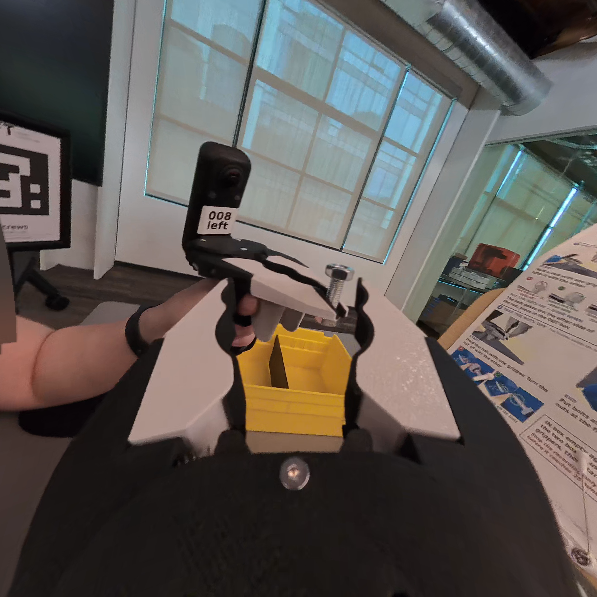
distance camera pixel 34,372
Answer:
approximately 0.30 metres
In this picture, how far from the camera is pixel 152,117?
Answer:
approximately 2.19 metres
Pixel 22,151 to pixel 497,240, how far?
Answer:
approximately 5.24 metres
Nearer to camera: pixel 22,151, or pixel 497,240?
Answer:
pixel 22,151
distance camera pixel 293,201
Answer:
approximately 2.88 metres
